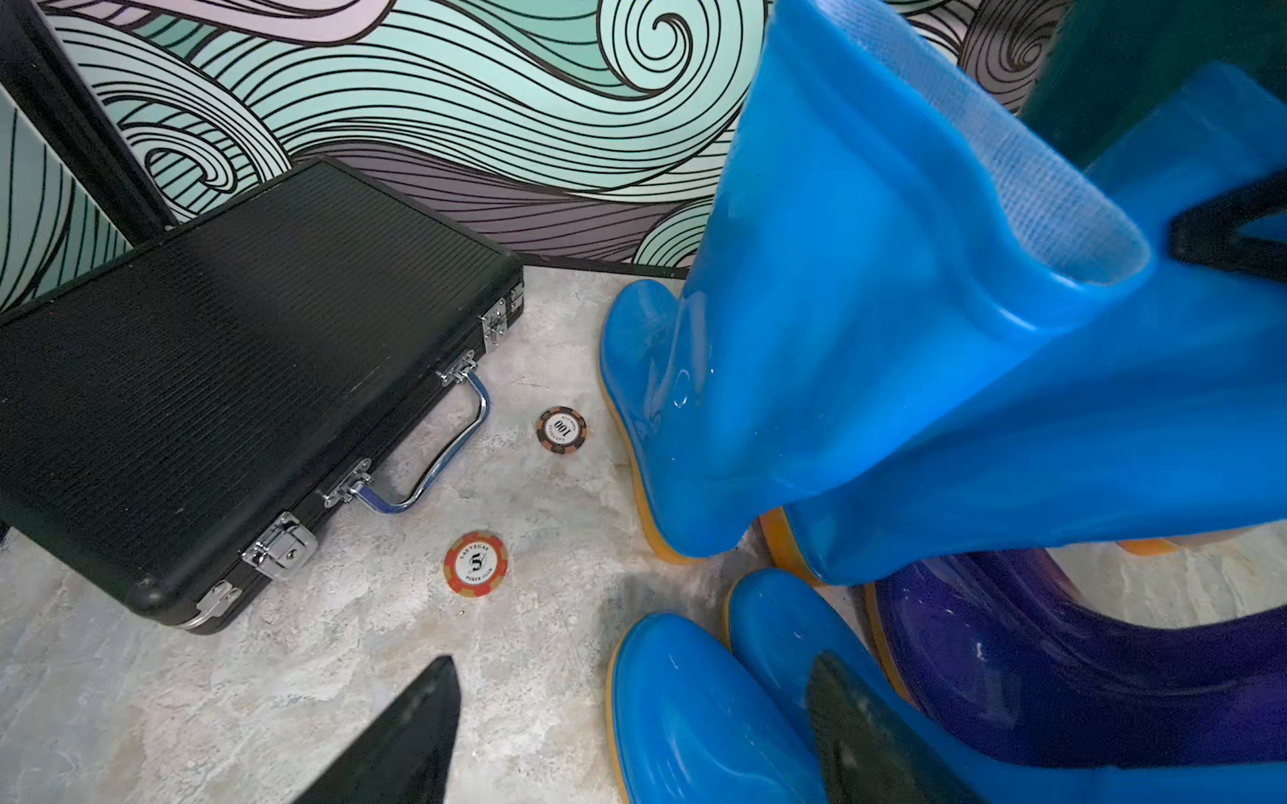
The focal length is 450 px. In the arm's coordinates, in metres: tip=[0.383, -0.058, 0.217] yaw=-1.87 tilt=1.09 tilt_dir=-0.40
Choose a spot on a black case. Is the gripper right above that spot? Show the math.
Black case: at (243, 361)
Where the gripper would land: (573, 720)
Gap right in the image ≈ -0.215 m
Gap up in the image ≈ 0.169 m
Image right, in the arm's axes = (cos(yaw), sin(yaw)) = (cos(-1.87), sin(-1.87)) = (-0.295, -0.956)
Image up, in the arm's axes = (-sin(yaw), cos(yaw)) = (0.956, -0.295)
Move = gap right * image right + gap up * image up = -0.215 * (-0.295, -0.956) + 0.169 * (0.956, -0.295) = (0.225, 0.156) m
Target = tip + move = (0.383, -0.058) + (0.225, 0.156) = (0.608, 0.098) m
Distance to move = sqrt(0.225^2 + 0.156^2) = 0.274 m
Lined up (within 0.02 m)? 0.274 >= 0.02, so no
